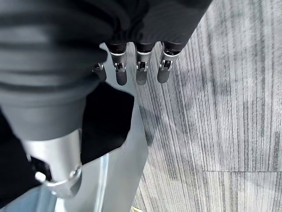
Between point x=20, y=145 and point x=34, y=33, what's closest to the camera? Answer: Point x=34, y=33.
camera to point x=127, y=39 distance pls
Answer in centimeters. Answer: 8.3 centimeters.
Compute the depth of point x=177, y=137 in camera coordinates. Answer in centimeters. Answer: 39.7 centimeters.
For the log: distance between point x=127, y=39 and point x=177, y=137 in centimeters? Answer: 35.8 centimeters.
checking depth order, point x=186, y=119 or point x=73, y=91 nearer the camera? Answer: Point x=73, y=91.
